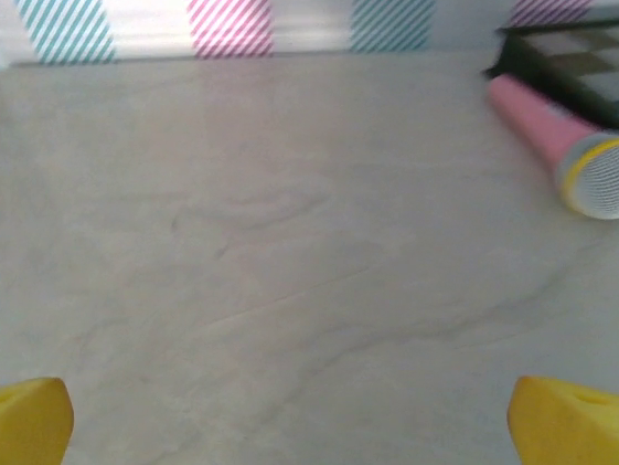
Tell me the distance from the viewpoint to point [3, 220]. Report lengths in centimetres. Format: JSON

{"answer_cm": 28.4}

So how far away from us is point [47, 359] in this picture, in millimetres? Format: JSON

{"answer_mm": 213}

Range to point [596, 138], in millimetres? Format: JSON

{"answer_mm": 281}

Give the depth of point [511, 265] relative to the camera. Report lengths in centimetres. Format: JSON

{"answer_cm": 26.5}

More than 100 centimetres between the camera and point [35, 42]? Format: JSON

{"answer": false}

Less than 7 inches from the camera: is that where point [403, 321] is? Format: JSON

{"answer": false}

